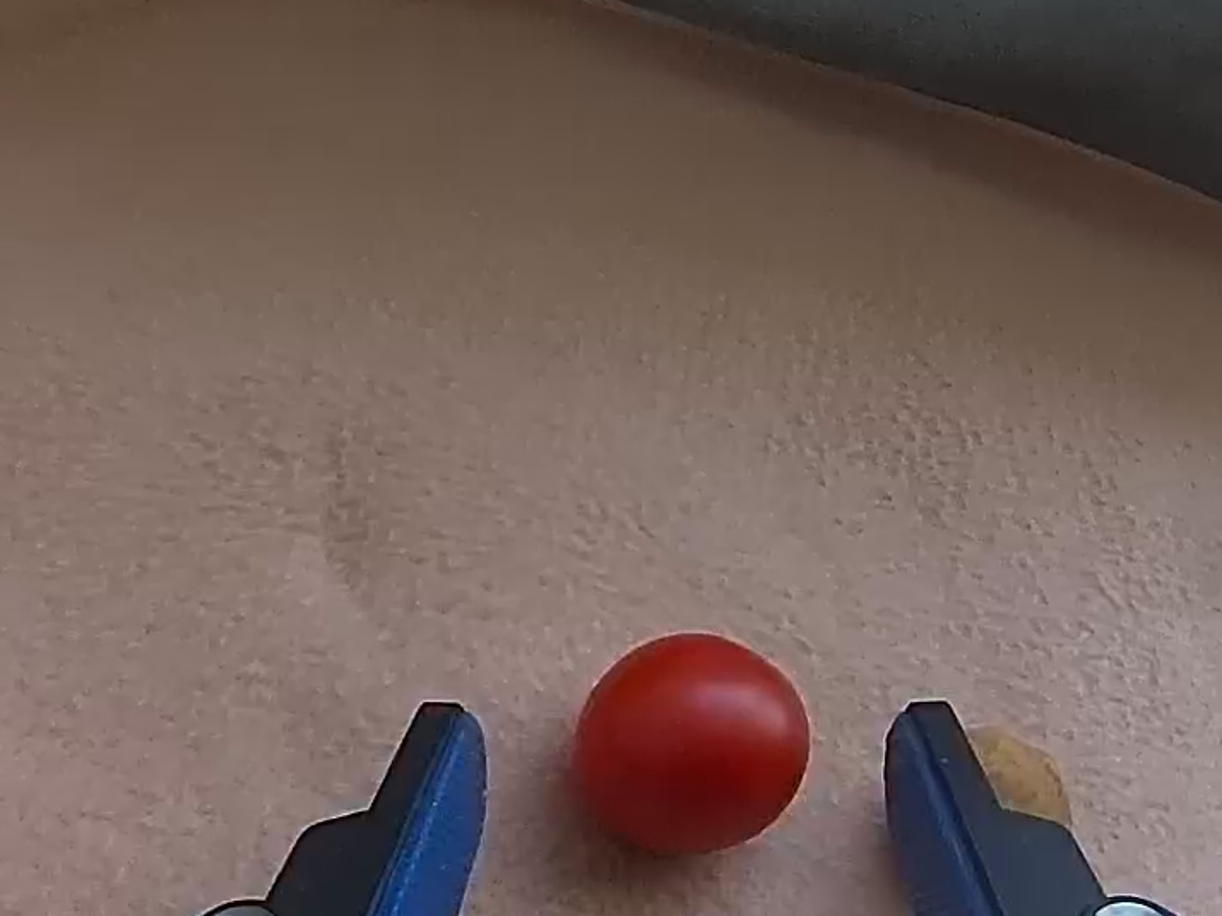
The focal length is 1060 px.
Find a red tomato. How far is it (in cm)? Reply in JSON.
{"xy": [688, 743], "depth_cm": 13.6}
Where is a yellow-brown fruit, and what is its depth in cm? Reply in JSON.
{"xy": [1026, 776], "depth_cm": 15.2}
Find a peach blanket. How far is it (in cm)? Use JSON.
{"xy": [192, 434], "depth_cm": 16.2}
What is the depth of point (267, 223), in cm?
20.0
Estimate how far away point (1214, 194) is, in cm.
34.3
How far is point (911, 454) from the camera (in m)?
0.222
